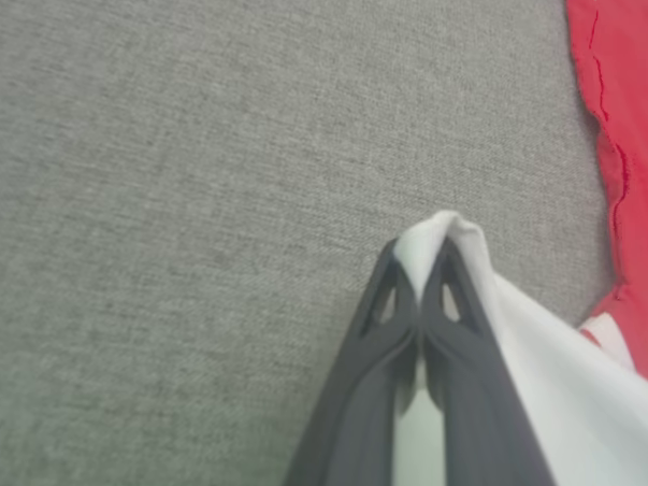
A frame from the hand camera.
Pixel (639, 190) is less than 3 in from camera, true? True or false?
False.
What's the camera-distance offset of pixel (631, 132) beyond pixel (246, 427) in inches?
3.1
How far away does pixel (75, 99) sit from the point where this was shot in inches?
5.8
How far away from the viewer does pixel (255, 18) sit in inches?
7.2
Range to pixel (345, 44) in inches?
7.3
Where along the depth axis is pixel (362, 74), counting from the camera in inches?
7.0
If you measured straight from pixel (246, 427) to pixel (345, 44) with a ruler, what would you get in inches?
5.1
